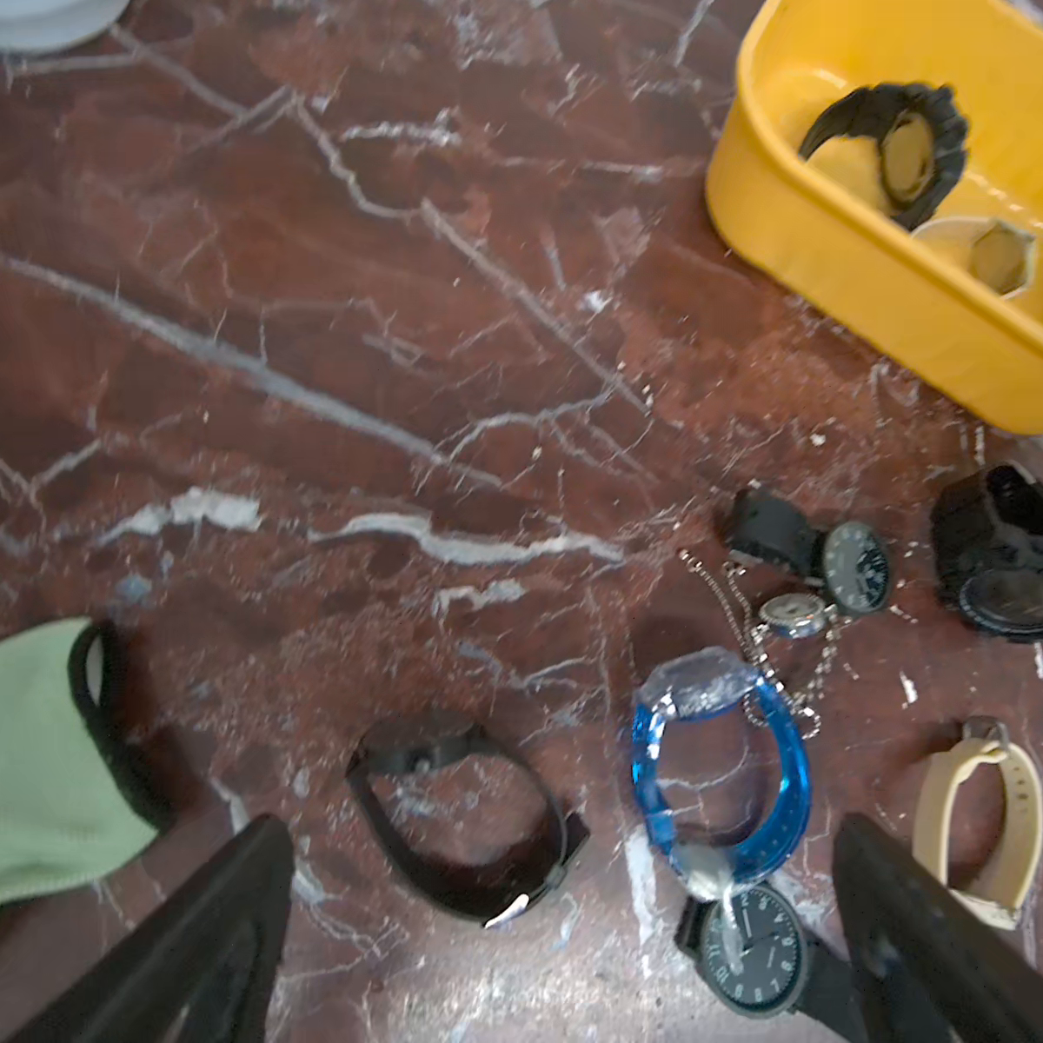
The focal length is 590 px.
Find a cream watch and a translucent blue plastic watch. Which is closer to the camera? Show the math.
Cream watch: pixel (1013, 874), depth ≈ 23.8 cm
Translucent blue plastic watch: pixel (700, 682), depth ≈ 20.6 cm
Depths: 20.6 < 23.8
Closer: translucent blue plastic watch
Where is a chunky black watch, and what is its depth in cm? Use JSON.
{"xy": [1019, 570], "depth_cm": 23.7}
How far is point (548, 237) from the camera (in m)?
0.281
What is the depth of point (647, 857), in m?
0.224
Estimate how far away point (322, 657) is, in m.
0.218
